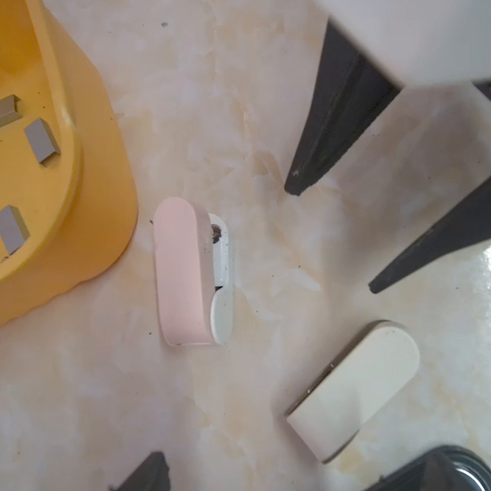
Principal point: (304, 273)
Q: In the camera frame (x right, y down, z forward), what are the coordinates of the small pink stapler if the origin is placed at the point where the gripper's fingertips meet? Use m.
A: (-0.045, -0.063, 0.060)
